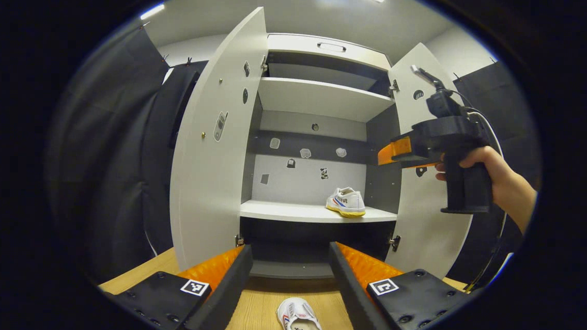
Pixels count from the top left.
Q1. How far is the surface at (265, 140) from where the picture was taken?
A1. 0.695 m

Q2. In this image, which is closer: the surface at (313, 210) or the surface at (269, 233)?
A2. the surface at (313, 210)

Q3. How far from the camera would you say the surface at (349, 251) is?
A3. 0.118 m

